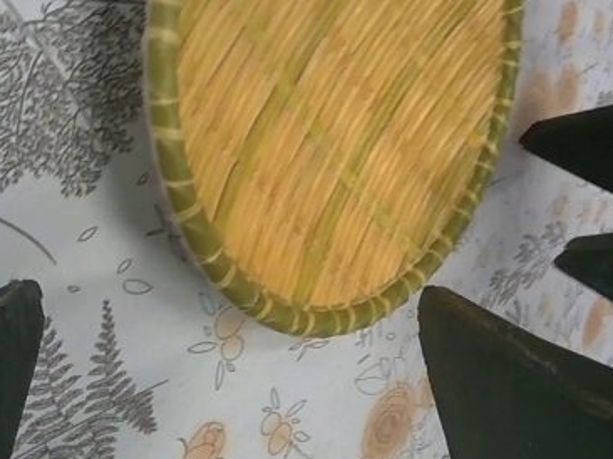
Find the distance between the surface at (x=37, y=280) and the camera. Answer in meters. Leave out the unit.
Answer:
0.158
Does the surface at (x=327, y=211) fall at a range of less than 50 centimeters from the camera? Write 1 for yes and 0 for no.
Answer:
1
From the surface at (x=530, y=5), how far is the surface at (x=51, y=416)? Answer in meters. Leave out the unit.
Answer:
0.279
